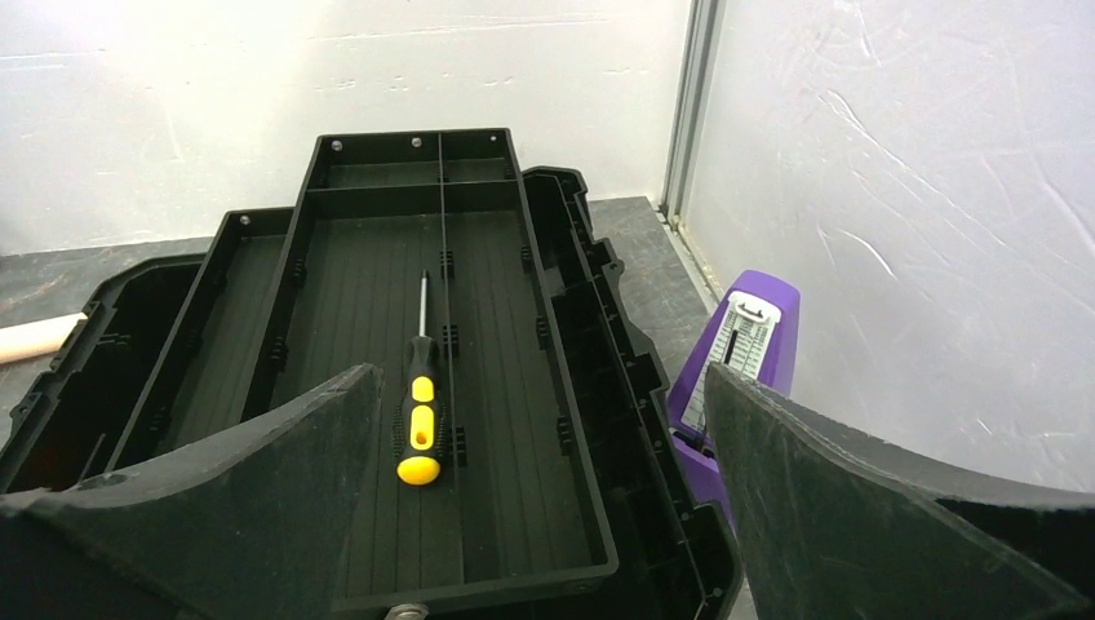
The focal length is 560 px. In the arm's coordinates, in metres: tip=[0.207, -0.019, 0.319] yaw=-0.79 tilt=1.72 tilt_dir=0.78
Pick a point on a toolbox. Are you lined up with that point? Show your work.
Toolbox: at (557, 528)
Spot straight below the gripper: (548, 565)
Offset right in the picture: about 0.003 m
Offset up in the picture: about 0.016 m
Picture right, in the arm's axes = (cos(yaw), sin(yaw)) = (cos(-0.79), sin(-0.79)) = (0.704, -0.710)
Picture up, in the arm's axes = (-sin(yaw), cos(yaw)) = (0.710, 0.704)
Move = offset right * picture right + offset up * picture up = 0.003 * (0.704, -0.710) + 0.016 * (0.710, 0.704) = (0.013, 0.009) m
Goal = tip + move = (0.207, -0.019) + (0.013, 0.009) = (0.220, -0.010) m
Distance to move = sqrt(0.013^2 + 0.009^2) = 0.016 m
Lined up (within 0.02 m)? 0.016 < 0.02, so yes
